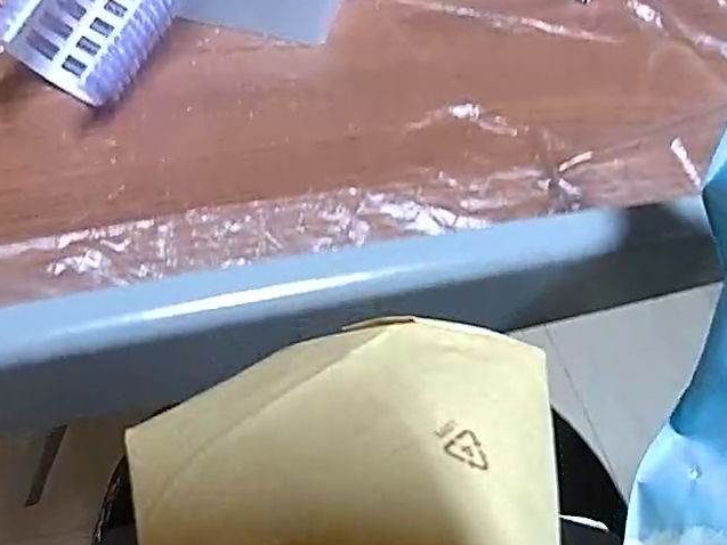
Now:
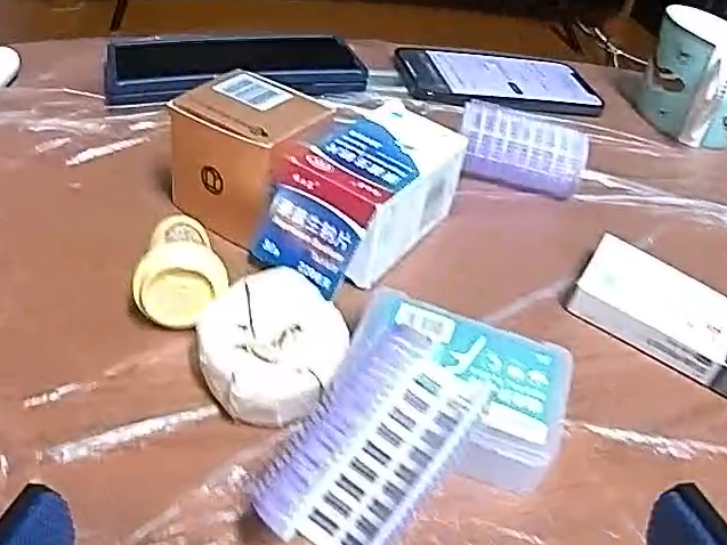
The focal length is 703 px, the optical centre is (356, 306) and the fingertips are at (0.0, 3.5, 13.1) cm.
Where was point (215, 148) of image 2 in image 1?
out of view
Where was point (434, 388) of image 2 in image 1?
out of view
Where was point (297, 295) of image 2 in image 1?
out of view
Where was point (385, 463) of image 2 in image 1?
out of view
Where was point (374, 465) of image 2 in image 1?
out of view
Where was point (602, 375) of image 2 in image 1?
out of view
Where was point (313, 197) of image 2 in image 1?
out of view
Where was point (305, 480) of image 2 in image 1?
[20, 6]
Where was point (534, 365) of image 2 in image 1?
out of view
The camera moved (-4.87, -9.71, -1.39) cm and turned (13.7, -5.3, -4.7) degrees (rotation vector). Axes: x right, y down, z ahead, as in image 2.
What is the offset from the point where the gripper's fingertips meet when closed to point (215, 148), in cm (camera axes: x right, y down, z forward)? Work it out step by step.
Same point in image 1: out of view, so can't triangulate
Estimated depth ≈ 28.5 cm
Right of the camera ≈ -5.9 cm
Down from the camera ≈ -6.6 cm
Offset = (right, down, depth) - fingertips = (-5.9, -6.6, 28.5) - (0.0, 3.5, 13.1) = (-5.9, -10.1, 15.4) cm
Between the fingers? no
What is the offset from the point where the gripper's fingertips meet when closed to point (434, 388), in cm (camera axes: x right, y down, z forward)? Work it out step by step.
Same point in image 1: out of view, so can't triangulate
Estimated depth ≈ 19.7 cm
Right of the camera = (x - centre x) * depth / focal length = (434 - 356) * 19.7 / 703 = 2.2 cm
Down from the camera = (y - centre y) * depth / focal length = (388 - 306) * 19.7 / 703 = 2.3 cm
Offset = (right, down, depth) - fingertips = (2.2, 2.3, 19.7) - (0.0, 3.5, 13.1) = (2.2, -1.2, 6.6) cm
Between the fingers? no
